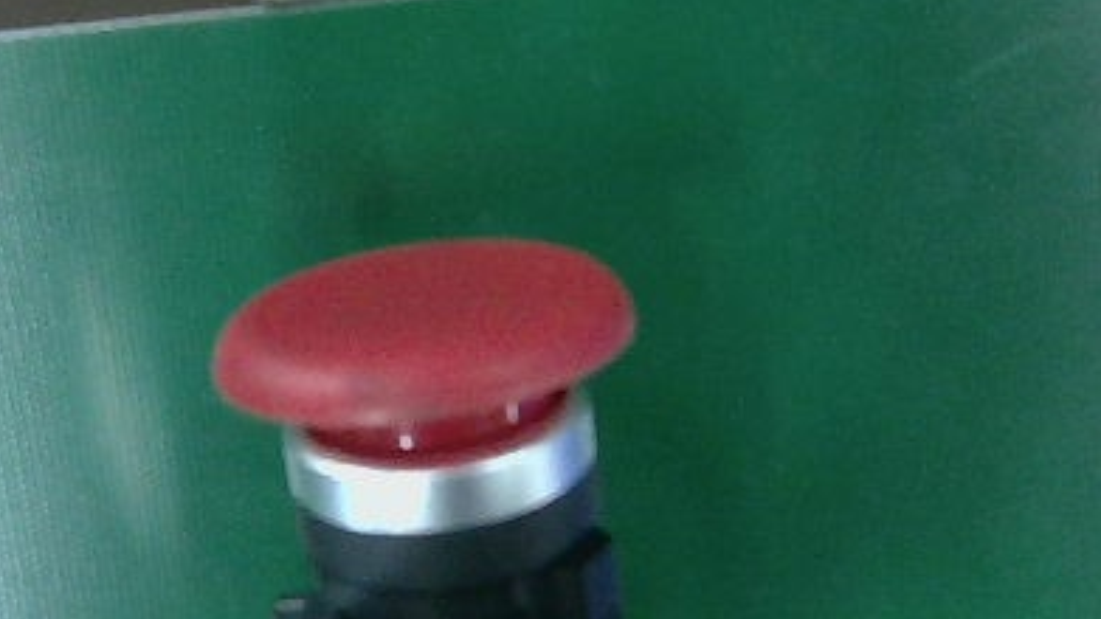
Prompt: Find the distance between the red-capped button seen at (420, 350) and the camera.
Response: Close to 12.4 cm.

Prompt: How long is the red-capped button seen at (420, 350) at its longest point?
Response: around 4.2 cm

